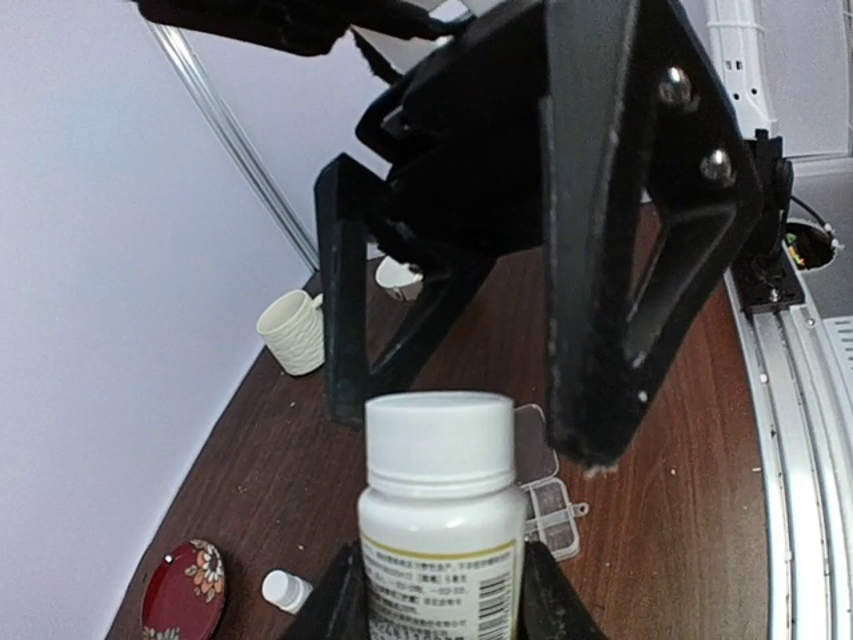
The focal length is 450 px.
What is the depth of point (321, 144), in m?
0.73
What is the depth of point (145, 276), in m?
0.59
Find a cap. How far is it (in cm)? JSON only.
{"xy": [436, 443], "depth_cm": 7.3}
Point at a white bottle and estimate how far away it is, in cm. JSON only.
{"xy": [443, 507], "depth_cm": 7.1}
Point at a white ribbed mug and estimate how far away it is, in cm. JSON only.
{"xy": [291, 320], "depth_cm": 57.8}
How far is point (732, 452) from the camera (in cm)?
29.1
